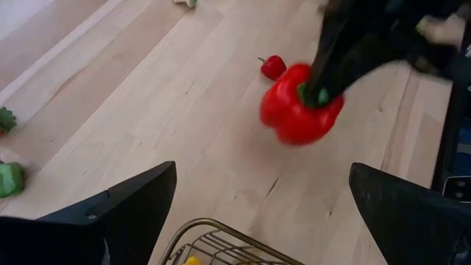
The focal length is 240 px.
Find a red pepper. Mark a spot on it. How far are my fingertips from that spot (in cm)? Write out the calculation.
Where the fingertips would meet: pixel (259, 176), depth ≈ 11.0 cm
Red pepper: pixel (302, 124), depth ≈ 22.6 cm
Ahead = object depth - fingertip depth = 22.6 - 11.0 = 11.6 cm
Right of the fingertips ≈ 5.1 cm
Down from the fingertips ≈ -3.0 cm
Total distance = √(ahead² + right² + down²) = √(11.6² + 5.1² + (-3.0)²) = 13.0 cm
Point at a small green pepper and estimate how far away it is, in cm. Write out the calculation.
Position in the image: (12, 184)
Opposite edges: (12, 163), (12, 194)
Span in pixels = 194 - 163 = 31 px
Actual span ≈ 3.1 cm
Depth = focal length × actual span / span in pixels = 240 × 3.1 / 31 = 24.0 cm
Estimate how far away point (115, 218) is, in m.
0.069
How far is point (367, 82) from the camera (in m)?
0.403
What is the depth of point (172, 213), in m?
0.273
